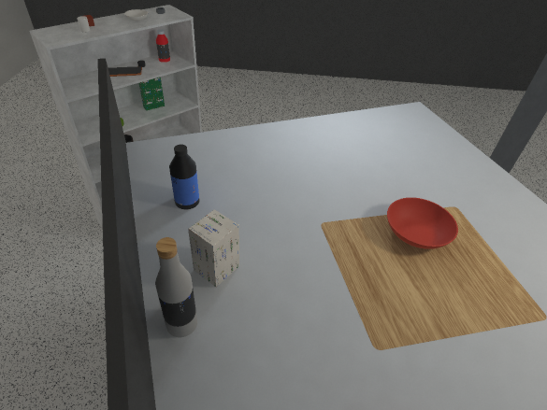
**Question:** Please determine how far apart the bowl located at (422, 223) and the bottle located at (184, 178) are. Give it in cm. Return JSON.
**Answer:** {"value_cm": 59.3}

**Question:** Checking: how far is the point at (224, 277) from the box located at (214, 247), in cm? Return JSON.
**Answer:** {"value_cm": 12.3}

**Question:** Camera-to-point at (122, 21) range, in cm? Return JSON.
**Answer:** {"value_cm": 154.8}

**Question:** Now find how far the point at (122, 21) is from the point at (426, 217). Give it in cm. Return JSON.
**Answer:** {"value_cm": 139.0}

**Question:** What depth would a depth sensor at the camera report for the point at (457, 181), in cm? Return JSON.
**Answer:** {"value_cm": 111.4}

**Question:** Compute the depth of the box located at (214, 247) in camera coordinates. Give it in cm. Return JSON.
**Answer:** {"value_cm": 71.8}

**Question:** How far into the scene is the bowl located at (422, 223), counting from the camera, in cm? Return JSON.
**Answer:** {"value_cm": 97.4}

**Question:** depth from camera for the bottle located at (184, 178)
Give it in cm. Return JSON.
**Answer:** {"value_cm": 89.9}

